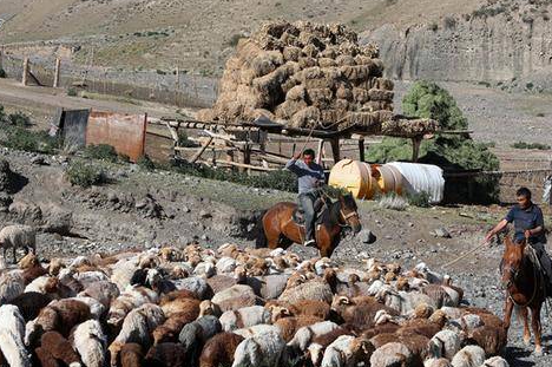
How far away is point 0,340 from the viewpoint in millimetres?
12148

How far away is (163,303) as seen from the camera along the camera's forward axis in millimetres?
14683

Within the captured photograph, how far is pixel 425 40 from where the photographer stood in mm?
75324

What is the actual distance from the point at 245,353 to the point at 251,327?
0.76 meters

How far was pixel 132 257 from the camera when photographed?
1745cm

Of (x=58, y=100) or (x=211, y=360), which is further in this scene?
(x=58, y=100)

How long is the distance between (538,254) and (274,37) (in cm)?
1797

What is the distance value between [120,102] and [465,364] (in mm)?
37175

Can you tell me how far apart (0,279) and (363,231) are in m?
11.2

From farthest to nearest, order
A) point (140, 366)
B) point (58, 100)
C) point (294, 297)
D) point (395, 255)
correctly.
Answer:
point (58, 100) → point (395, 255) → point (294, 297) → point (140, 366)

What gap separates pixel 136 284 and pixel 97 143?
14756mm

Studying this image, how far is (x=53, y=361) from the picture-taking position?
38.8 ft

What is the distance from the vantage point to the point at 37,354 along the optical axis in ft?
39.5

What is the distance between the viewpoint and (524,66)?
7113 cm

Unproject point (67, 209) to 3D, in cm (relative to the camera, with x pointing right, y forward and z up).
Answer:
(-412, 2330, -51)

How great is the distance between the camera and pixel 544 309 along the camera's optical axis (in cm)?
1952

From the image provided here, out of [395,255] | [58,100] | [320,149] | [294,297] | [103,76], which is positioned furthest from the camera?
[103,76]

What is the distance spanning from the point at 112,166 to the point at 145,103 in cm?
2503

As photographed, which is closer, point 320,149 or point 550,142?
point 320,149

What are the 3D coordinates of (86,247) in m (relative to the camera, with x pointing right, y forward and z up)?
(-3.53, 21.90, -1.19)

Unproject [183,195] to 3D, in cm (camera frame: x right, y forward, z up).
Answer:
(-192, 2436, -24)

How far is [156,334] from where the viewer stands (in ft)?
43.2

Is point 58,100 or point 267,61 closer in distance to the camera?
point 267,61
